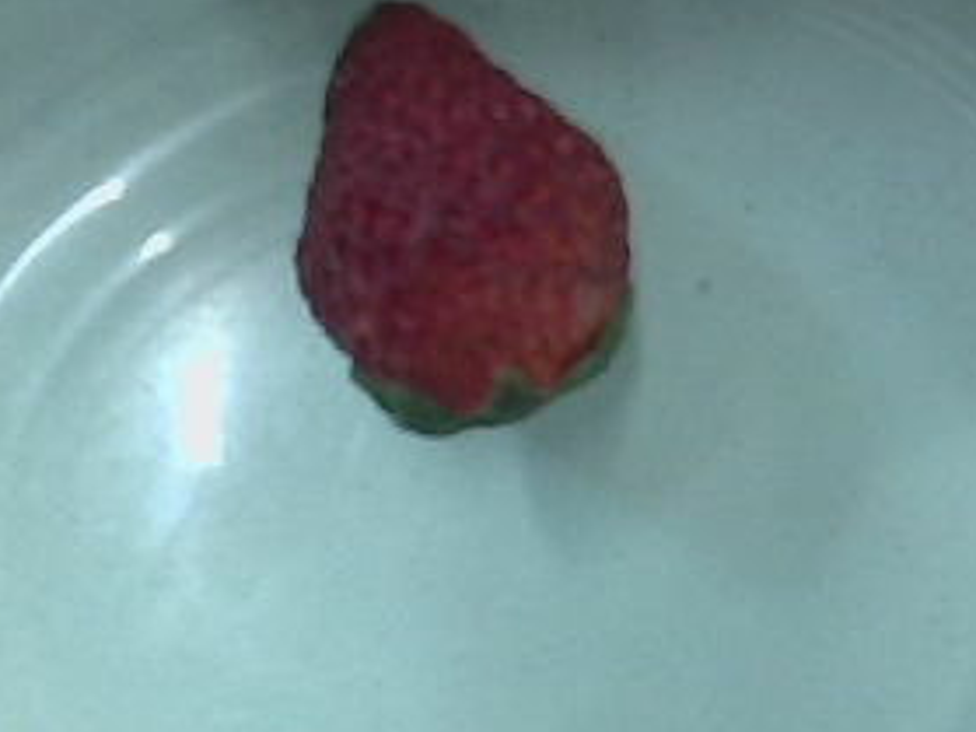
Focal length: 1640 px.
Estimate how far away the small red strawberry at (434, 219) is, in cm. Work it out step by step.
Physical span ≈ 3.4 cm
Edge pixels: (327, 112), (589, 374)
Span in pixels = sqrt((589 - 327)^2 + (374 - 112)^2) = 371 px
Depth = focal length * physical span / span in pixels = 1640 * 3.4 / 371 = 15.0 cm
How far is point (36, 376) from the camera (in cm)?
17.1
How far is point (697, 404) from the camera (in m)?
0.18
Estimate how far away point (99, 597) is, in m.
0.19
